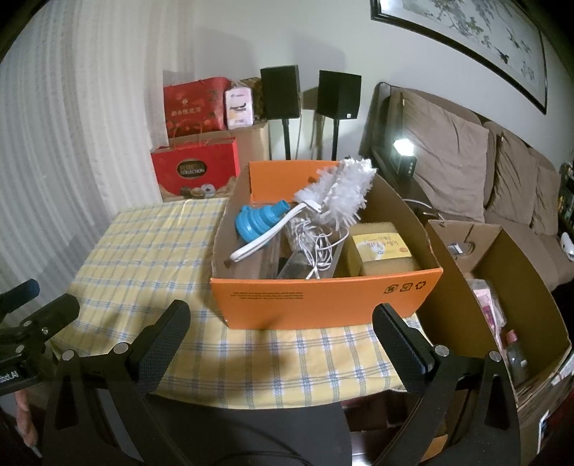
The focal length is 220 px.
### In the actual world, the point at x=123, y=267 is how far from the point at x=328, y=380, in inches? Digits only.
14.5

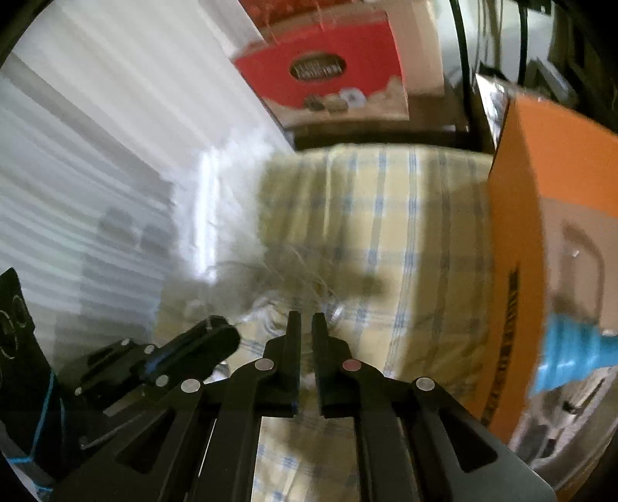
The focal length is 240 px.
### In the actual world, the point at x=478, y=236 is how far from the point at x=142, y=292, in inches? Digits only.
23.2

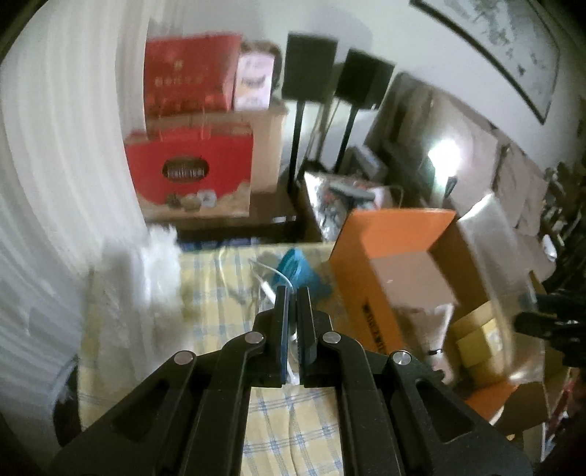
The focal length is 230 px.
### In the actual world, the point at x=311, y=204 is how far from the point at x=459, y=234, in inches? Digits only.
15.2

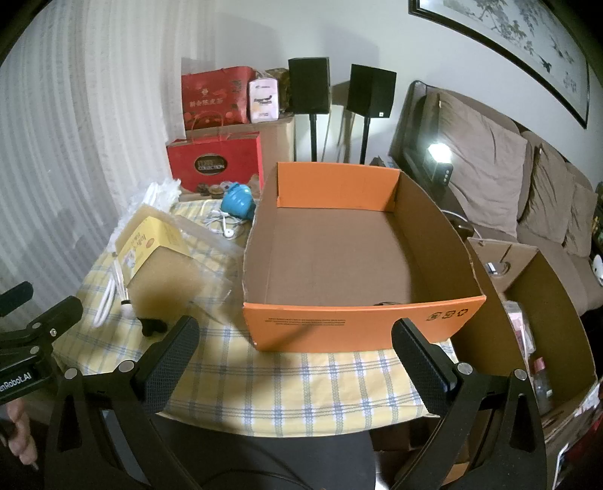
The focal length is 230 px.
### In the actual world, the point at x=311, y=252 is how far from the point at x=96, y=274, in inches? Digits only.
15.6

